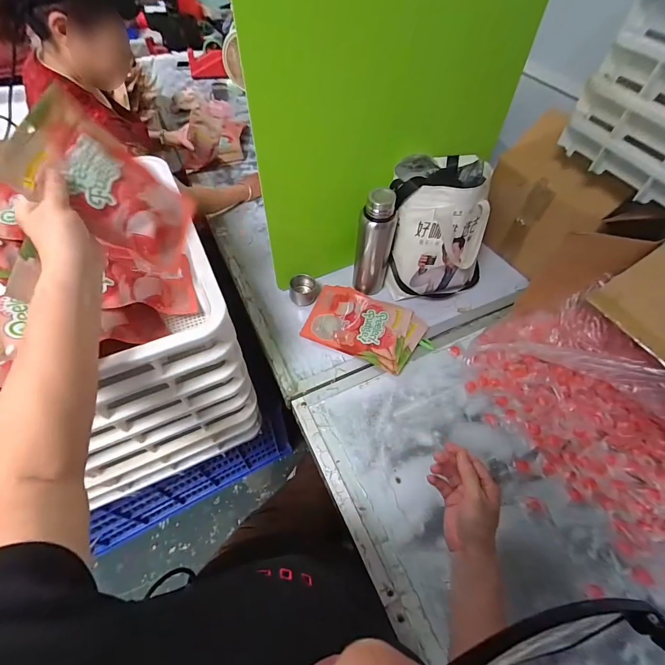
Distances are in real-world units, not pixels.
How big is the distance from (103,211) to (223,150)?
0.88 meters

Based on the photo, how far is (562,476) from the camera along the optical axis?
1.936 ft

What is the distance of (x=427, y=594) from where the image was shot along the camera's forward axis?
0.49 meters

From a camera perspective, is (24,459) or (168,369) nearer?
(24,459)

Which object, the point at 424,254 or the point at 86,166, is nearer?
the point at 86,166

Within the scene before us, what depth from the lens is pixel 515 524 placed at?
0.55m

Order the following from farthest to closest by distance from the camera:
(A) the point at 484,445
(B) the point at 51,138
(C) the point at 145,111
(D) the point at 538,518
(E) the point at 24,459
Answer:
(C) the point at 145,111 → (A) the point at 484,445 → (D) the point at 538,518 → (B) the point at 51,138 → (E) the point at 24,459

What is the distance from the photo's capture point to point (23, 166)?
14.42 inches

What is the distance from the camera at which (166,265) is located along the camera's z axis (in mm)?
504

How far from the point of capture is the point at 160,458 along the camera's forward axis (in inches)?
26.80

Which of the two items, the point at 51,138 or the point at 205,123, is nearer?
the point at 51,138

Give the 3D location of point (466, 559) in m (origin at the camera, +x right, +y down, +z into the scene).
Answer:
(0.161, 0.273, 0.404)

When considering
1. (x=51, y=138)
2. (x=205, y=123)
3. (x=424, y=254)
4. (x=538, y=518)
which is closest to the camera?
(x=51, y=138)

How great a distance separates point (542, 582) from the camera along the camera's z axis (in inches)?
20.24

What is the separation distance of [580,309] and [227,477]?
109.7 centimetres

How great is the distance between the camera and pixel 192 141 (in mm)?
981

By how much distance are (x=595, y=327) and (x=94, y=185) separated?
31.59 inches

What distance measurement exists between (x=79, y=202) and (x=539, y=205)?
85.2 centimetres

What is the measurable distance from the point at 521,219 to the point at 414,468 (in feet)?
2.11

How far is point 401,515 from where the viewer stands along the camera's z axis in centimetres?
56.1

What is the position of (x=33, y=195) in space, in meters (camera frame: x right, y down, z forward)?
(-0.330, -0.151, 0.371)

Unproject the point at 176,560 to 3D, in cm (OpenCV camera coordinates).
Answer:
(-48.4, 71.0, 104.4)

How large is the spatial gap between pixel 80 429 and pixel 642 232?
891 mm
